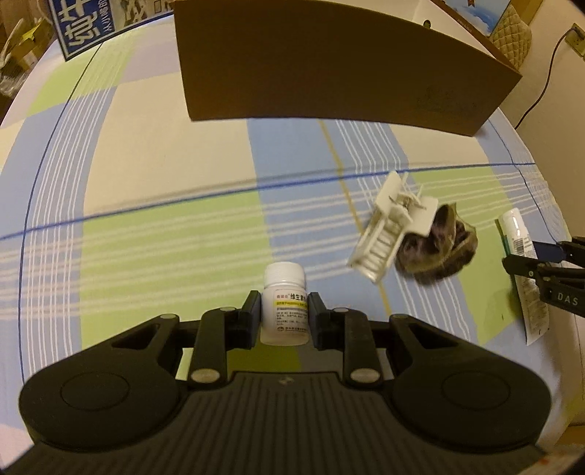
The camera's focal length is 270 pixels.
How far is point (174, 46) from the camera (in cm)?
27.8
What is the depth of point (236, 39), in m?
0.155
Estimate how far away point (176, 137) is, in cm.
21.6
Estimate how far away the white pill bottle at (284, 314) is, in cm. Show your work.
True span ≈ 4.8 cm
Endpoints: (284, 261), (284, 346)
Span in pixels = 346 - 261 = 85 px
Distance = focal length × true span / span in pixels = 270 × 4.8 / 85 = 15.2 cm
